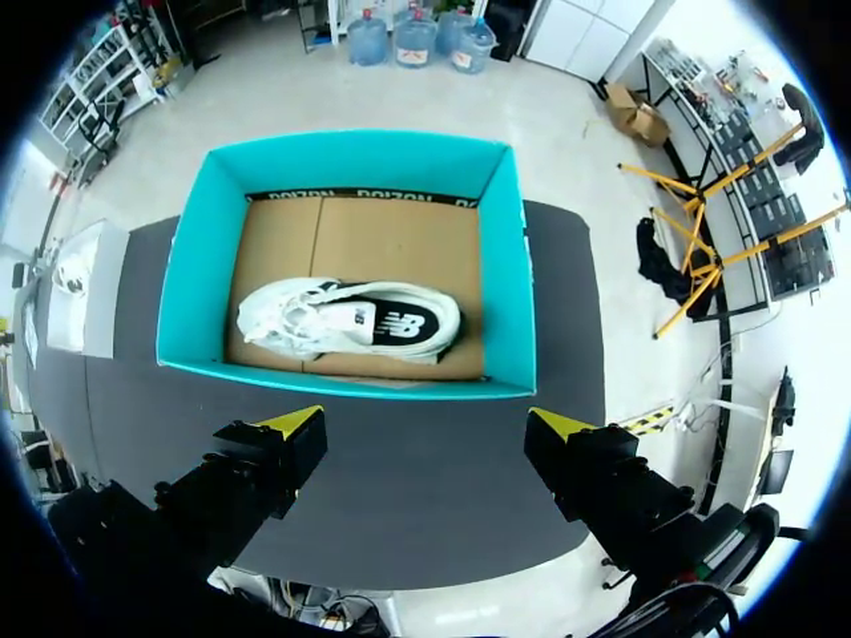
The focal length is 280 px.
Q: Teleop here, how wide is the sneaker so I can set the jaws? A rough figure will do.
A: about 7 cm
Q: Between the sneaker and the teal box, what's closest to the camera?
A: the sneaker
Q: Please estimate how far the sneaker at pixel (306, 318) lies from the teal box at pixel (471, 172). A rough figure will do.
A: about 28 cm
